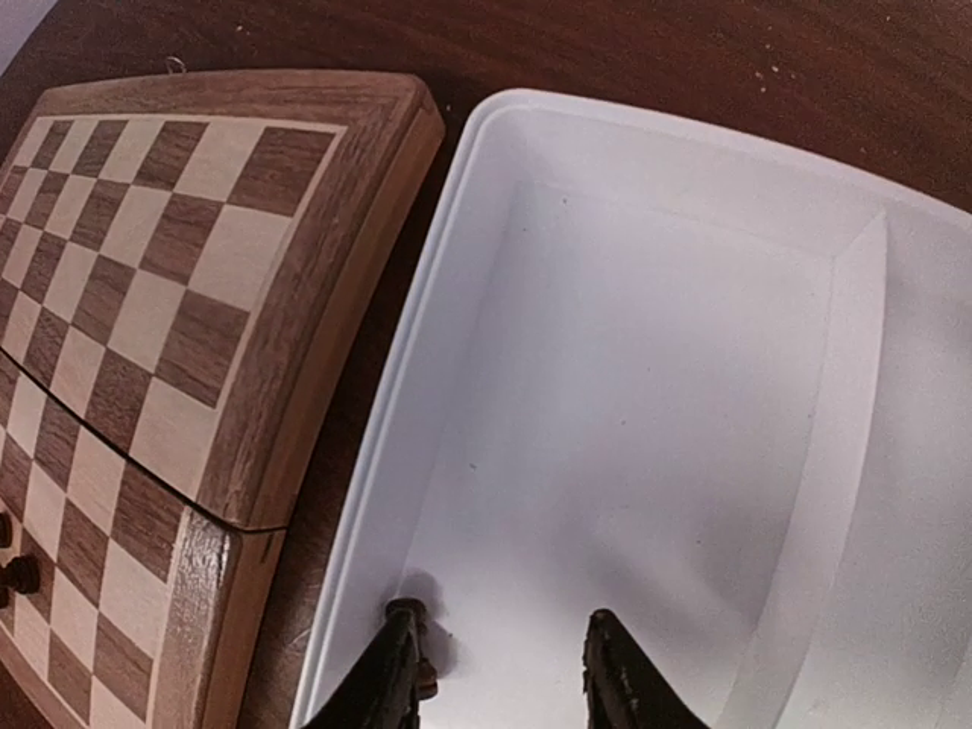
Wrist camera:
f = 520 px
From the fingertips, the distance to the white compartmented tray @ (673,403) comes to 7.4 cm.
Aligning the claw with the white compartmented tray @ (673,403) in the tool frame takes 4.6 cm right and 2.4 cm up.
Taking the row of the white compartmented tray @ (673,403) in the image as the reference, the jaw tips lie below it.
